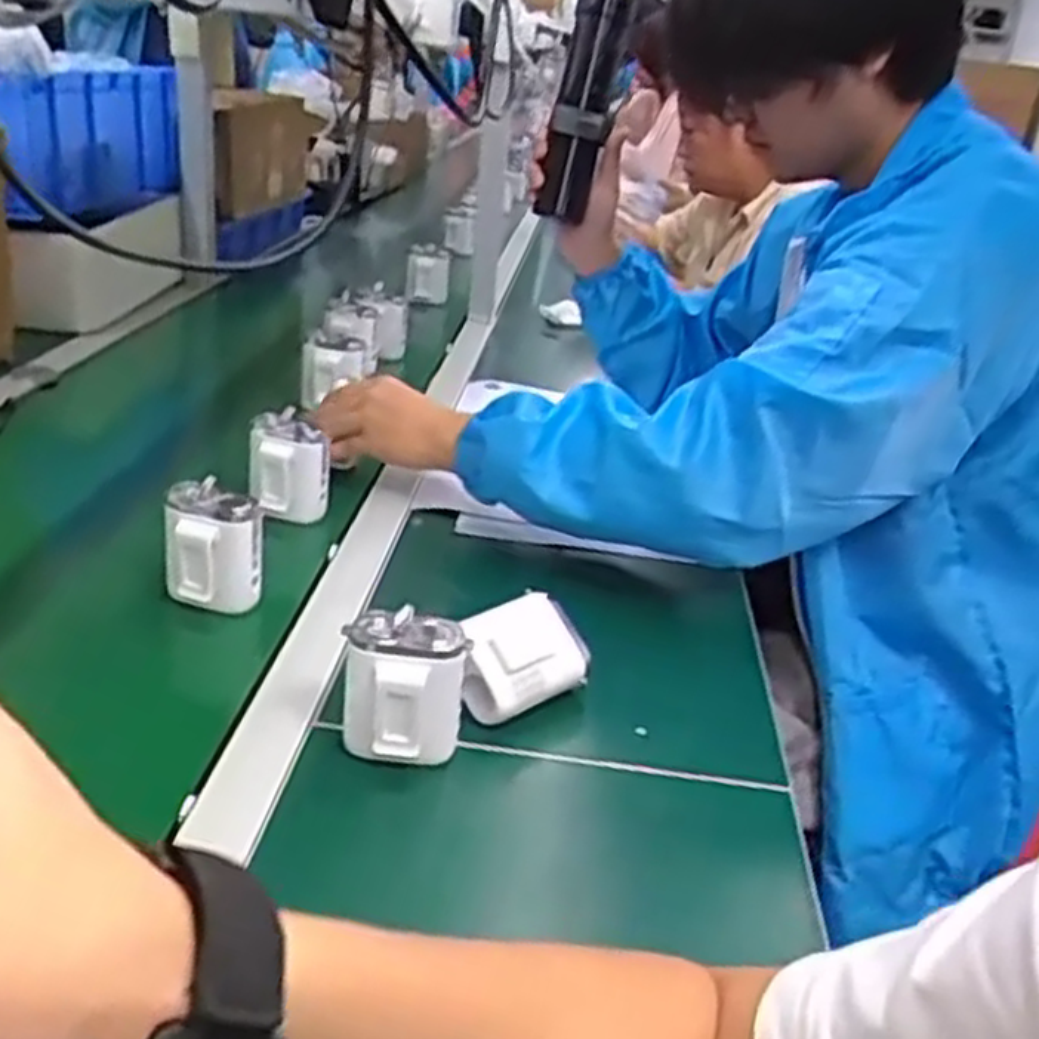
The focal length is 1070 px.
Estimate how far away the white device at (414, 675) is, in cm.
62.1
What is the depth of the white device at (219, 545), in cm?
77.3
